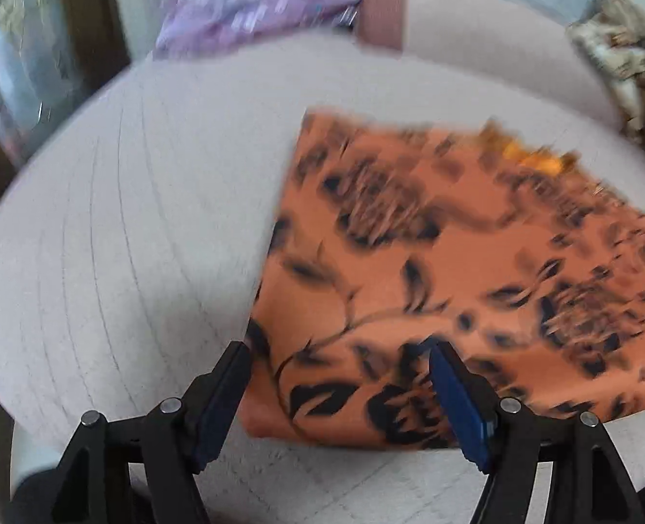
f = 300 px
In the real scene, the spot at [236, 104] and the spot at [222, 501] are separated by 359 mm, point to point.
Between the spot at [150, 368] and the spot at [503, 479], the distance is 162 mm.
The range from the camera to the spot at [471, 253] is 160 mm.
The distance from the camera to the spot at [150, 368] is 135 mm.
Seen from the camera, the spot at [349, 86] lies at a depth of 332 mm.
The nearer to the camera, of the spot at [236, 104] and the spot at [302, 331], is the spot at [302, 331].
